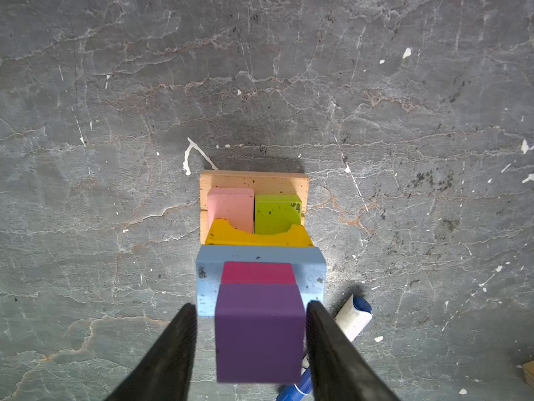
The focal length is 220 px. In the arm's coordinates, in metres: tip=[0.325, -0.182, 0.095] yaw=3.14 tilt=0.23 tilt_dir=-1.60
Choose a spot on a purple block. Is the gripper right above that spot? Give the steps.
Purple block: pixel (258, 330)
Where the gripper would land: (249, 319)
Gap right in the image ≈ 0.003 m
Gap up in the image ≈ 0.012 m, ignoring height (the point only appears below the landing spot because of the viewpoint)
Image right, in the arm's axes = (cos(yaw), sin(yaw)) = (cos(3.14), sin(3.14)) = (-1.000, 0.002)
Image up, in the arm's axes = (-sin(yaw), cos(yaw)) = (-0.002, -1.000)
Move = gap right × image right + gap up × image up = 0.003 × (-1.000, 0.002) + 0.012 × (-0.002, -1.000) = (-0.003, -0.012) m
Target = tip + move = (0.325, -0.182) + (-0.003, -0.012) = (0.322, -0.194) m
Distance to move = √((-0.003)² + (-0.012)²) = 0.012 m
Lined up (within 0.02 m)? 0.012 < 0.02, so yes
